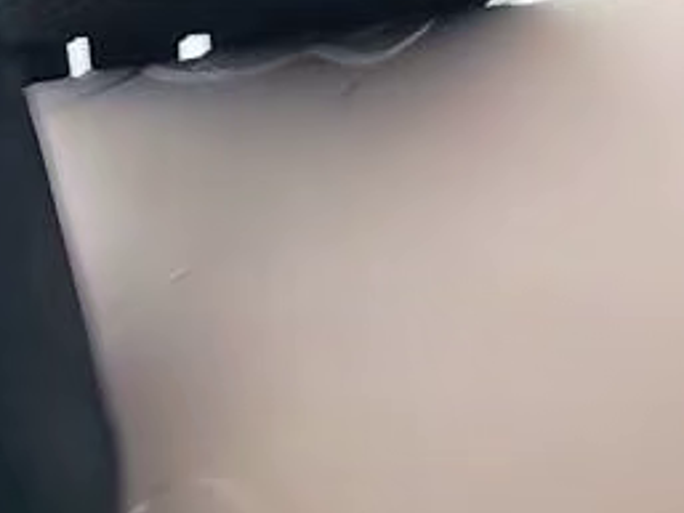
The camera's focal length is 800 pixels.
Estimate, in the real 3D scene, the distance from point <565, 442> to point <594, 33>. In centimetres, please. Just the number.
3.9

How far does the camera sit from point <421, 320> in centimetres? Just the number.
7.9

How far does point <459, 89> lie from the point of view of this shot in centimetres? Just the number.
8.1

